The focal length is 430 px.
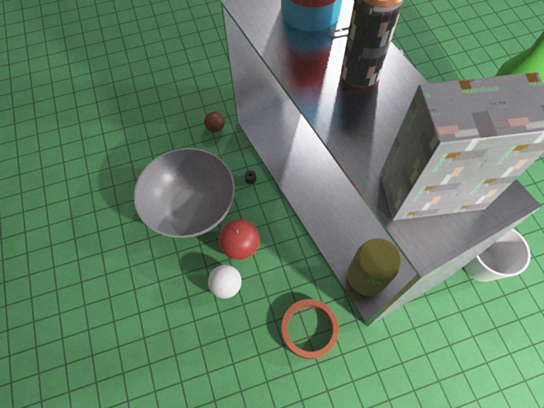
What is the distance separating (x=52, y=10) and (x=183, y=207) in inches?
25.93

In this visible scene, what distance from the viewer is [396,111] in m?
0.556

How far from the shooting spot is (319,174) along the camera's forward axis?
0.858 metres

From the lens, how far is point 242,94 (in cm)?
84.3

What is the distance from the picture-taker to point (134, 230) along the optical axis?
2.679 feet

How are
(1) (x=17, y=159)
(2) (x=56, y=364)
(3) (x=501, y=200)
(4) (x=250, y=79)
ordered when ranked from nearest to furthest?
(3) (x=501, y=200)
(2) (x=56, y=364)
(4) (x=250, y=79)
(1) (x=17, y=159)

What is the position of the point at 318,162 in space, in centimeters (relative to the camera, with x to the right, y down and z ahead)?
(9.4, -8.4, 87.0)

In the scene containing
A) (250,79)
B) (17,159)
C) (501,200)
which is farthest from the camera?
(17,159)

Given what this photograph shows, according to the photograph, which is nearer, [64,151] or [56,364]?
[56,364]

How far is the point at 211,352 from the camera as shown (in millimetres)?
720

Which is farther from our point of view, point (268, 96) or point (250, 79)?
point (268, 96)

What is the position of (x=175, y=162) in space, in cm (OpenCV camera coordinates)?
(-18.8, -8.0, 83.7)

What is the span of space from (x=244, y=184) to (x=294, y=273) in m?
0.205

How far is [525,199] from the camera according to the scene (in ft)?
1.641

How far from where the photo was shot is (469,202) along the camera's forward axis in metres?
0.472

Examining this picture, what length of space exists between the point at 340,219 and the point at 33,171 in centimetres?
62.0

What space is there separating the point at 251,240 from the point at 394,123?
0.319 m

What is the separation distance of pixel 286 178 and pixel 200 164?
170 millimetres

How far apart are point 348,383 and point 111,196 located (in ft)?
1.821

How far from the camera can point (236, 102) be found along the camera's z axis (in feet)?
2.801

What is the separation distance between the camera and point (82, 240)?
31.83 inches

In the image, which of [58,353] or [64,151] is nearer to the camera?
[58,353]

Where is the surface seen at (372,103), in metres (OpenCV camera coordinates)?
(0.131, -0.131, 0.562)
